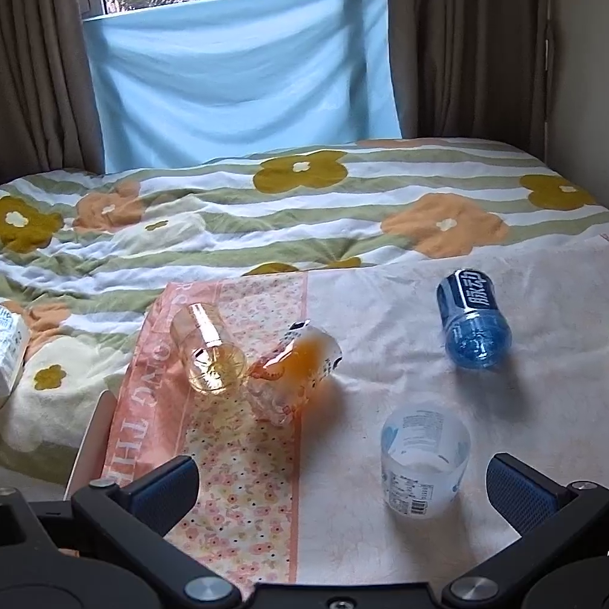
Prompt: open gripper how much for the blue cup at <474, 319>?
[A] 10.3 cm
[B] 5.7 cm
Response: B

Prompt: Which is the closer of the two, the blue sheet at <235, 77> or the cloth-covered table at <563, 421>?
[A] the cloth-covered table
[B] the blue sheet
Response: A

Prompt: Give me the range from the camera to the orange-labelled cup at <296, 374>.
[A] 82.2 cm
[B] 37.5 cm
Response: B

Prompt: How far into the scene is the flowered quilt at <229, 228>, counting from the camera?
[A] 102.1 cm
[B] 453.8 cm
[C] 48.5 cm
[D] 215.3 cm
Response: A

